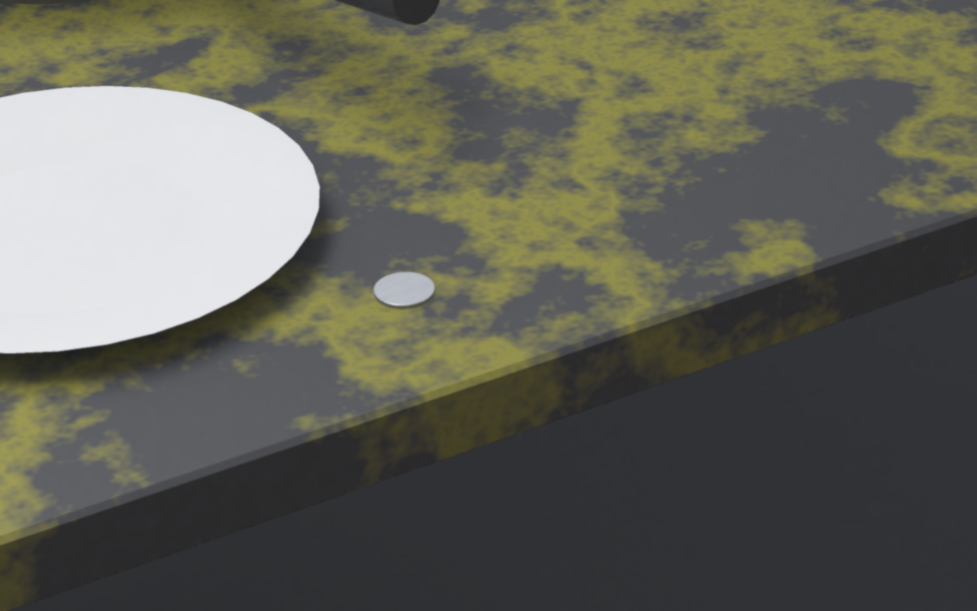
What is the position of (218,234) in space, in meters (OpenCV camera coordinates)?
(-0.099, -0.026, 0.959)

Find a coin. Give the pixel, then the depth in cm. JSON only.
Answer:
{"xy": [404, 290], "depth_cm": 93.0}

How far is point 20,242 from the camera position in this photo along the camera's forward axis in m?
0.96

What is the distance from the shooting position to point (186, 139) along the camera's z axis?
1010 mm

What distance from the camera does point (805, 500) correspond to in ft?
7.49

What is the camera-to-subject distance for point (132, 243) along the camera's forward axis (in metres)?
0.96

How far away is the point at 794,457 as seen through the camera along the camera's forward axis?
2338 mm

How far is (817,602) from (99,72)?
1219 millimetres

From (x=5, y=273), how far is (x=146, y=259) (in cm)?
5.1

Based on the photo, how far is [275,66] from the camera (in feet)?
3.55

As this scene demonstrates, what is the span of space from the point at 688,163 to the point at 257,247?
6.95 inches

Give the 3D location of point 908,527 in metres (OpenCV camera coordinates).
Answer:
(0.363, 0.192, 2.248)

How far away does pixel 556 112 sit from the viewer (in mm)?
1041

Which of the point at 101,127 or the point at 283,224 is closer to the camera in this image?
the point at 283,224

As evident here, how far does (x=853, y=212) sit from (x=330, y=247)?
195mm

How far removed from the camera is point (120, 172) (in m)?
1.00

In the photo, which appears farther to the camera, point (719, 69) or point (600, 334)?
point (719, 69)

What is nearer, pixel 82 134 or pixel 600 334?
pixel 600 334
